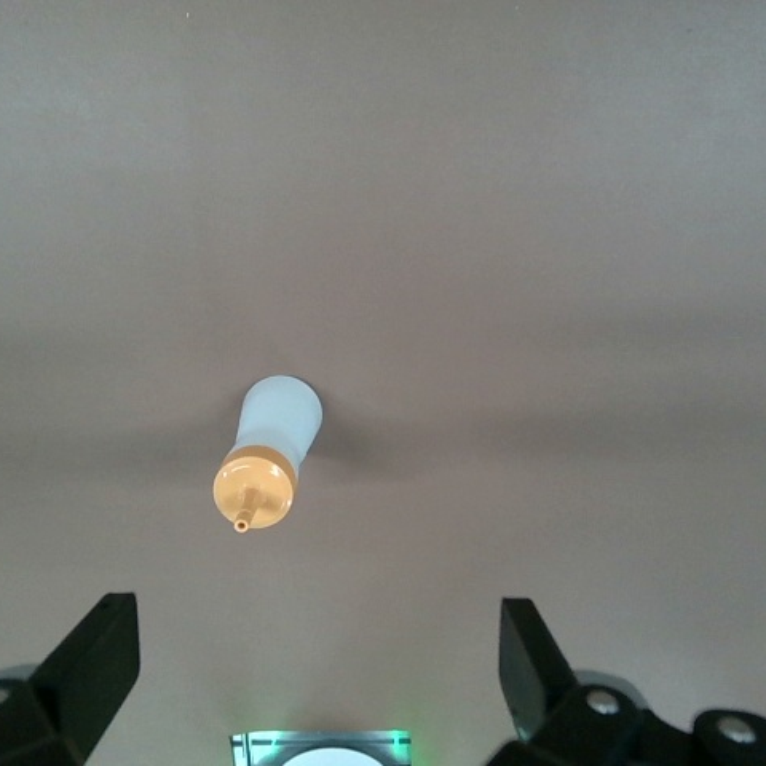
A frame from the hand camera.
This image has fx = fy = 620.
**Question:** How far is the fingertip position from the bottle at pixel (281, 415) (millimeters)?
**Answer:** 315

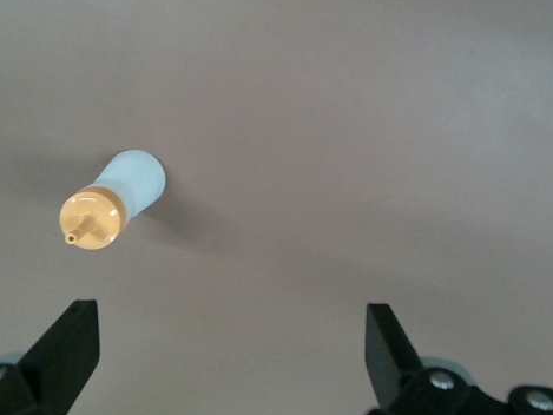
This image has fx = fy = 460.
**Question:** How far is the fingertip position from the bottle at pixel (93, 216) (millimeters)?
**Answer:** 274

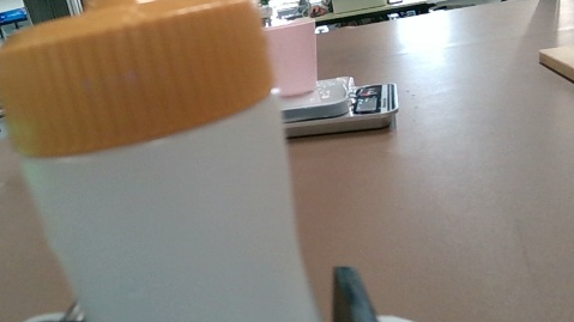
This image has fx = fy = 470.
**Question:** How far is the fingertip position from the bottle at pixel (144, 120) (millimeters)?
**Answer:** 111

